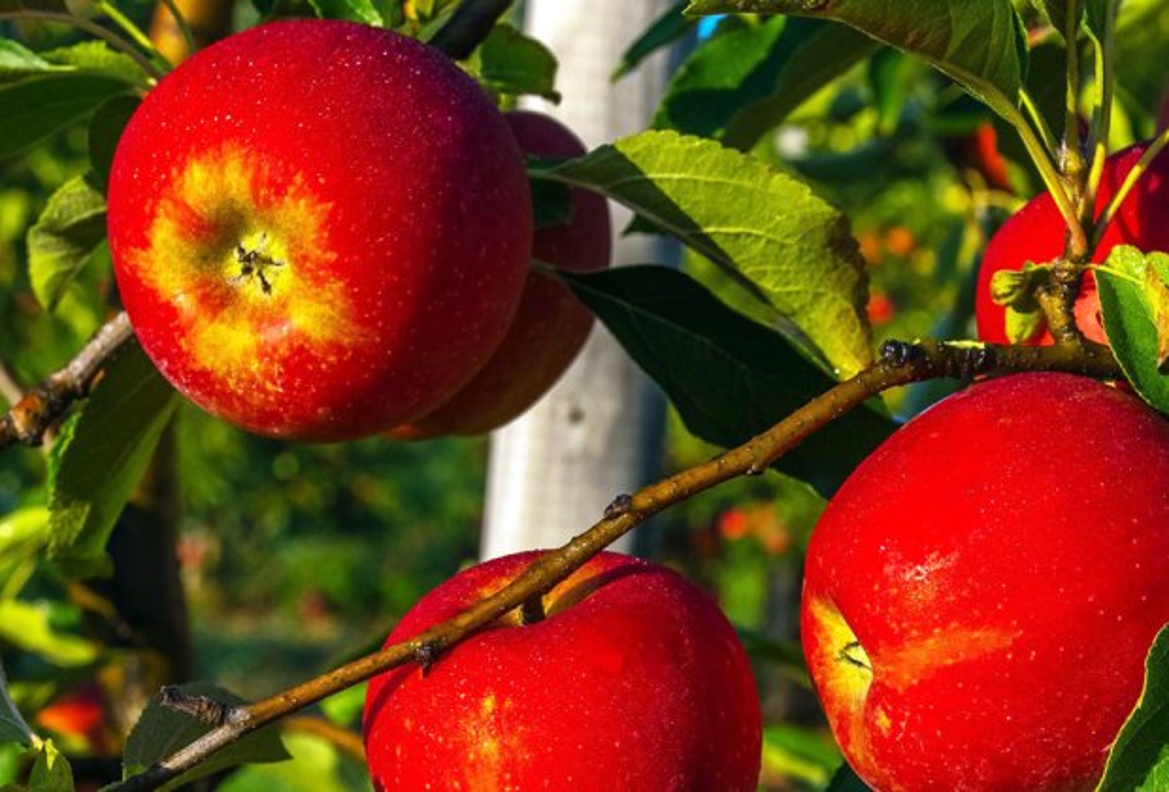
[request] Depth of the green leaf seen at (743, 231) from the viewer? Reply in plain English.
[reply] 49.8 cm or so.
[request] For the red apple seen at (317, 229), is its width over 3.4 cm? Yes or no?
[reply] yes
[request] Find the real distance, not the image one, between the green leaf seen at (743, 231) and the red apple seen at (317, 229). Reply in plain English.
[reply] Somewhere around 8.9 cm.
